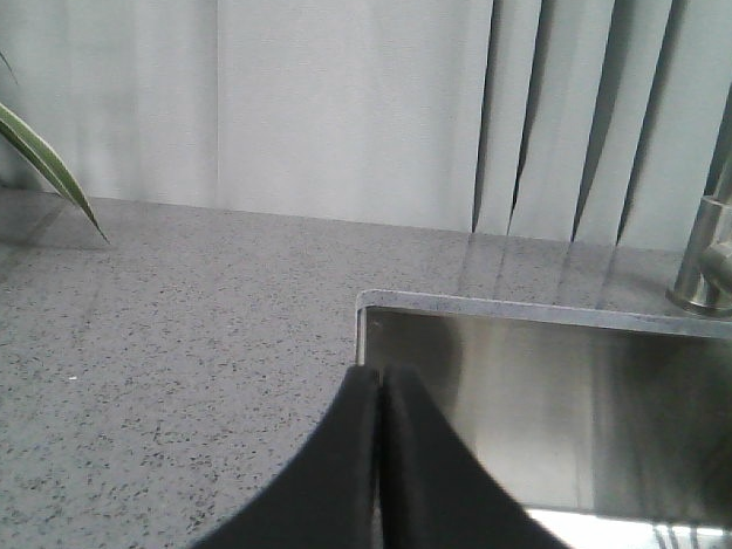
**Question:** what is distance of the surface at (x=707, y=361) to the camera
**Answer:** 48.5 centimetres

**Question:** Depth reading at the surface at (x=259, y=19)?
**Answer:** 53.7 centimetres

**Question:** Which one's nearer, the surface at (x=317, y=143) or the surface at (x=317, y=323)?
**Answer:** The surface at (x=317, y=323)

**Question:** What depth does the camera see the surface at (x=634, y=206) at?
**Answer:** 60.5 centimetres

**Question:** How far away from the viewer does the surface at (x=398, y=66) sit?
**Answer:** 55.8 centimetres

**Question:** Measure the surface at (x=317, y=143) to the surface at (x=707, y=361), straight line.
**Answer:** 39.7 centimetres

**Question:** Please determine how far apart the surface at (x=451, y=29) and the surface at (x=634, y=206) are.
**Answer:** 26.1 centimetres

